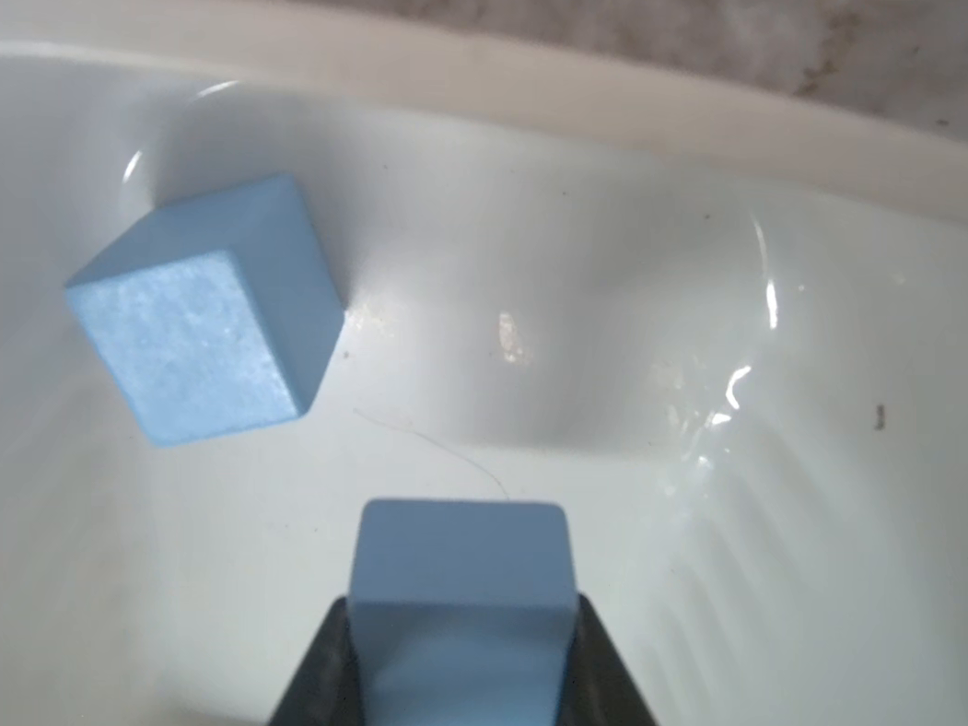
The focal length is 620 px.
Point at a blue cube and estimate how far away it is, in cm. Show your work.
Location: (204, 309)
Opposite edges: (100, 359), (331, 276)
Size in the image = sqrt((331 - 100)^2 + (359 - 276)^2) = 245 px
Real size ≈ 3.9 cm
Depth = focal length * real size / size in the image = 620 * 3.9 / 245 = 9.9 cm
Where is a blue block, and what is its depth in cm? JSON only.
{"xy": [458, 674], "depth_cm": 8.3}
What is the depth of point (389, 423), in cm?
13.8
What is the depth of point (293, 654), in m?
0.176
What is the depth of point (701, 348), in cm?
13.2
